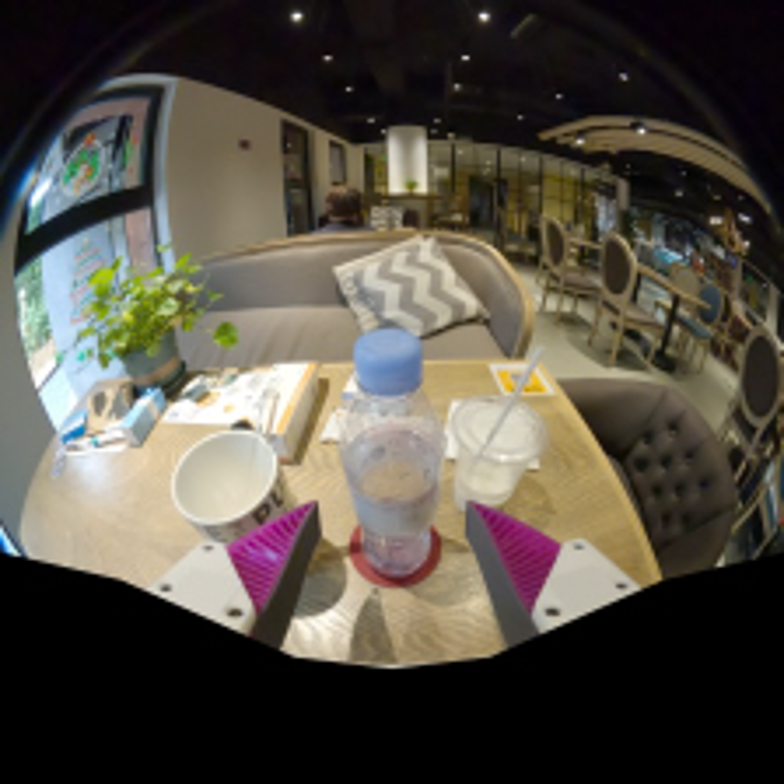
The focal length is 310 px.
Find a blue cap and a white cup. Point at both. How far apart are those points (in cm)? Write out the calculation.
Blue cap: at (386, 362), depth: about 13.4 cm
White cup: at (225, 484), depth: about 22.2 cm
Difference across the image: about 16.7 cm
Depth difference = 22.2 - 13.4 = 8.8 cm
Straight-line distance = sqrt(difference across the image^2 + depth difference^2) = sqrt(16.7^2 + 8.8^2) = 18.9 cm
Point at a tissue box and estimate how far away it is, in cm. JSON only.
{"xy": [148, 411], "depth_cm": 40.3}
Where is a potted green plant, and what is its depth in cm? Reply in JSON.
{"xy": [145, 348], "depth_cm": 41.2}
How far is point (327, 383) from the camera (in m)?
0.506
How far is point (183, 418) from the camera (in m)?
0.431
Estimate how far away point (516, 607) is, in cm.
6.9
